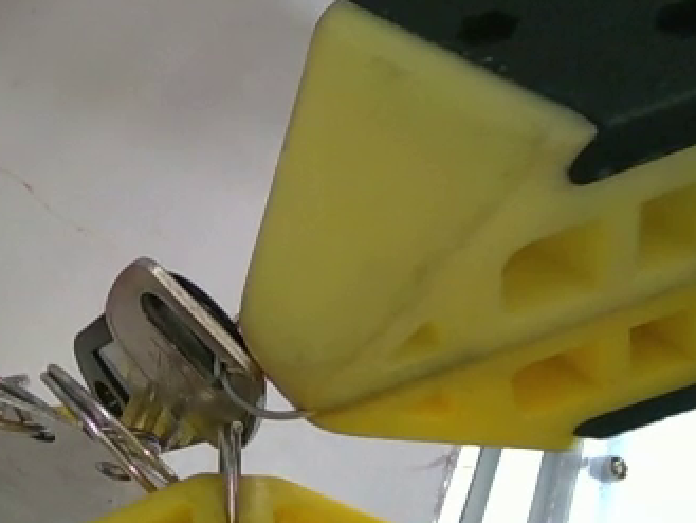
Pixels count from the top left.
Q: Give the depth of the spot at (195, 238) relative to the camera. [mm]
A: 310 mm, roughly.
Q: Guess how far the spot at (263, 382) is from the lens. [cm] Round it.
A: It's about 10 cm away.
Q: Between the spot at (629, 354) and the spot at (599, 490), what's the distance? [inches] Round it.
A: About 12 in.
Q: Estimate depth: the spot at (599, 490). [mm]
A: About 382 mm from the camera.
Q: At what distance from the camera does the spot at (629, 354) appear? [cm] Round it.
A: Close to 10 cm.
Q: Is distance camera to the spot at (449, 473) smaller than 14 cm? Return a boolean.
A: false
